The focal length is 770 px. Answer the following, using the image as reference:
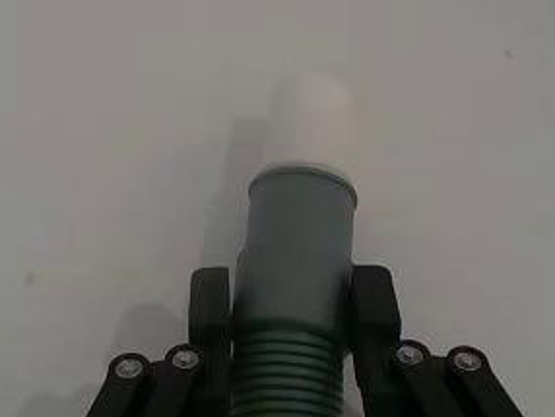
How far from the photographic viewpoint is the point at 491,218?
0.190 metres

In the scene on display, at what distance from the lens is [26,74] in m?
0.222

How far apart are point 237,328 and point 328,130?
0.052 m

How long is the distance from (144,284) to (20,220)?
0.038 metres

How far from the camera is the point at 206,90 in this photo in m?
0.222

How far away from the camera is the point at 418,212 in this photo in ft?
0.619

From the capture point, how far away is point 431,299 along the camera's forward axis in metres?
0.178

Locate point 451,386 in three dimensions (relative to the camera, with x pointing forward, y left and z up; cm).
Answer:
(14.3, -3.2, -3.3)

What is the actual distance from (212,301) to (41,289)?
0.187 feet

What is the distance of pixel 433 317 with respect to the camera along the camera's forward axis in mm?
176

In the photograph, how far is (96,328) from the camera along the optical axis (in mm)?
186

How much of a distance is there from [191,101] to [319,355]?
0.094m

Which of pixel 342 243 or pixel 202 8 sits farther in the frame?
pixel 202 8

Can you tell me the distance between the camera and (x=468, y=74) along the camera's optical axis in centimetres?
21.1

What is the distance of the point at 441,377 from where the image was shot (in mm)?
145

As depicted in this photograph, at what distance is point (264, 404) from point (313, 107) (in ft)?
0.235

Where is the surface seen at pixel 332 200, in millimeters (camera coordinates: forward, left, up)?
(174, -13, 2)

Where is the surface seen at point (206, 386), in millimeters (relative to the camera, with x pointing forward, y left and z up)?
(145, 13, -34)

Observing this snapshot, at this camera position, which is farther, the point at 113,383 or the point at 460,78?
the point at 460,78

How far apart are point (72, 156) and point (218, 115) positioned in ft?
0.139
